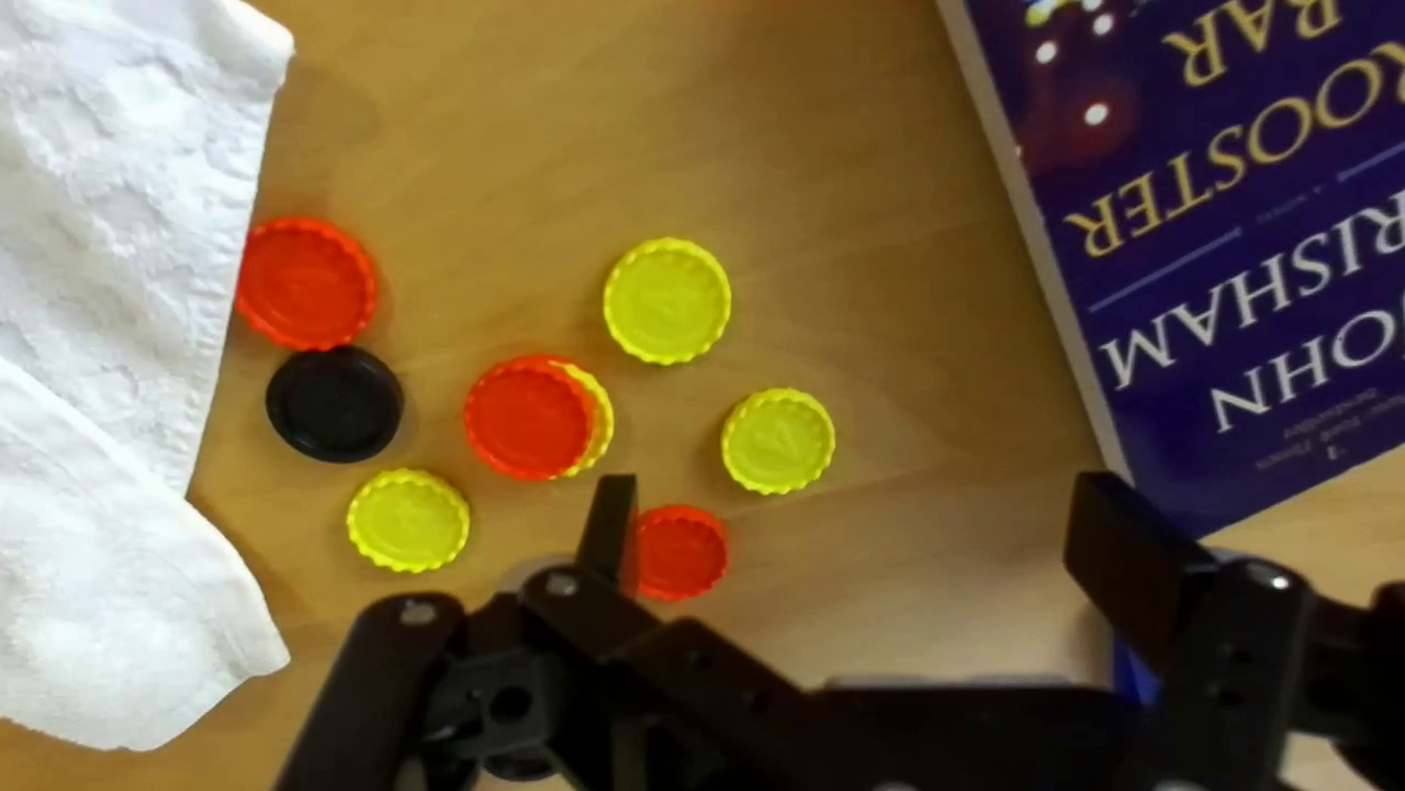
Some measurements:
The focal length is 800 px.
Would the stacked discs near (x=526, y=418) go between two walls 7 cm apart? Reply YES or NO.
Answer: YES.
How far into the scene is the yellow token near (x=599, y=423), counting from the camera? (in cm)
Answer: 20.8 cm from the camera.
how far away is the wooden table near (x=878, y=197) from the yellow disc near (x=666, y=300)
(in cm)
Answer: Roughly 5.8 cm.
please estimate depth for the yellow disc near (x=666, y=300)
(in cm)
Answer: Looks like 20.0 cm.
